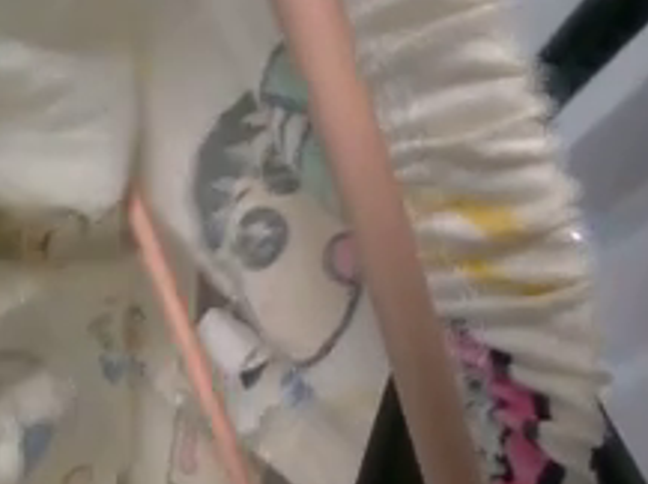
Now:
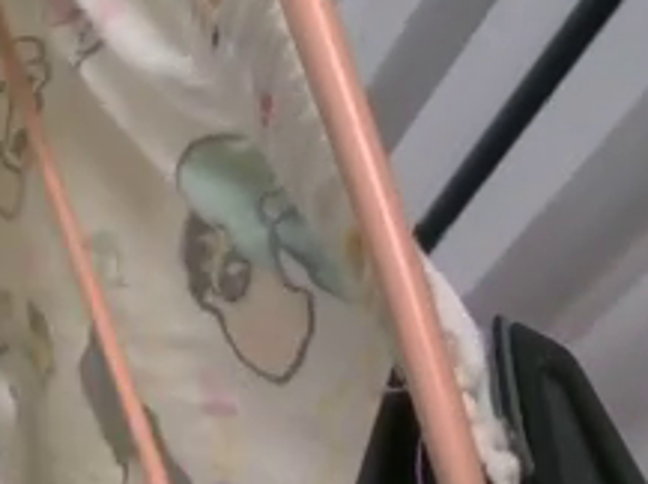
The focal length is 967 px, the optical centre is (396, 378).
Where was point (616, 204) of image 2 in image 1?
out of view
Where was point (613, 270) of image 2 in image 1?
out of view
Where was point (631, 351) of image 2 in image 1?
out of view
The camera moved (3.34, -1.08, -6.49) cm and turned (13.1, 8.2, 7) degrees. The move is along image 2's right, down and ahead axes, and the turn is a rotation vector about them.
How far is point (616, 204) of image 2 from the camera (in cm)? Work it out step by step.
Same point in image 1: out of view, so can't triangulate
Depth by eye ≈ 108.5 cm
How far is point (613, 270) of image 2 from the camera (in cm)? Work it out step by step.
Same point in image 1: out of view, so can't triangulate
Depth by eye ≈ 109.7 cm
